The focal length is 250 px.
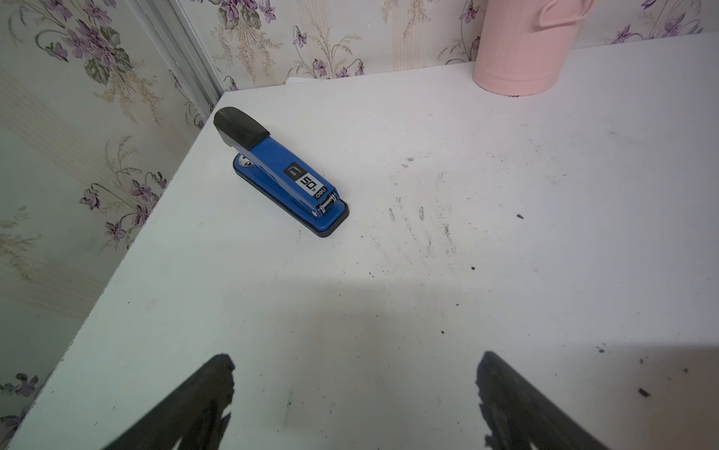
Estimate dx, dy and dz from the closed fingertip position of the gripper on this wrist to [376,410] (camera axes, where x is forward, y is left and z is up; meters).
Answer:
(0.049, -0.012, -0.051)

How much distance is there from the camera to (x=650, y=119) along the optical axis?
0.237 m

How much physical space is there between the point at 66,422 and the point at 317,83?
398 millimetres

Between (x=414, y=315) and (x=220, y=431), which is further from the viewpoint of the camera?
(x=414, y=315)

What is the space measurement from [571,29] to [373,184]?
0.750 ft

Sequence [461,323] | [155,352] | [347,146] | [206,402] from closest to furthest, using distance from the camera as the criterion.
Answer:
[206,402] < [461,323] < [155,352] < [347,146]

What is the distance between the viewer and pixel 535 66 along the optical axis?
0.257m

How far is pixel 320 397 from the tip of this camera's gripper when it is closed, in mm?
78

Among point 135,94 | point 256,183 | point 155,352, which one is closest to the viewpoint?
point 155,352

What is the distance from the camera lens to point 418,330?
165mm

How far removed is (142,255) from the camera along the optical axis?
0.779 feet

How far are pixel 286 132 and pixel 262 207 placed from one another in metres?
0.111

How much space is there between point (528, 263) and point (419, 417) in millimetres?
121

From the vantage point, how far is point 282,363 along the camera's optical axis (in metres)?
0.166

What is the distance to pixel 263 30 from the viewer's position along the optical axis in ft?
1.132

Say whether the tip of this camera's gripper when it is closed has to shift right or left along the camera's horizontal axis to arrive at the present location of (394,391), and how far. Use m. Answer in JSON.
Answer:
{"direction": "right", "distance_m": 0.023}

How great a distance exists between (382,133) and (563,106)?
7.45 inches

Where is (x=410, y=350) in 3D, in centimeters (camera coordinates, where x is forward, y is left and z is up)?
(15.9, -3.5, -7.6)

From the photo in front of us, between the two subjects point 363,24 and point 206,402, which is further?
point 363,24

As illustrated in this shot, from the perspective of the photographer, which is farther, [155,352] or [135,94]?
[135,94]

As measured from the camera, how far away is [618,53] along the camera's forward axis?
303mm

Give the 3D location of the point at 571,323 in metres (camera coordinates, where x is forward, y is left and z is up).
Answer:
(0.154, -0.132, -0.058)

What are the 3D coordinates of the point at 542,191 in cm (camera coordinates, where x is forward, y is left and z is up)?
(21.0, -15.6, 2.4)

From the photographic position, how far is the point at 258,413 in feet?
0.500

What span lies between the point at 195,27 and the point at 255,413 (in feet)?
1.436

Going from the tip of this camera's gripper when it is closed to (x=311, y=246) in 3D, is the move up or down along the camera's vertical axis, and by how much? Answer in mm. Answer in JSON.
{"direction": "up", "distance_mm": 31}

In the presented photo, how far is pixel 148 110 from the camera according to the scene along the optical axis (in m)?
0.338
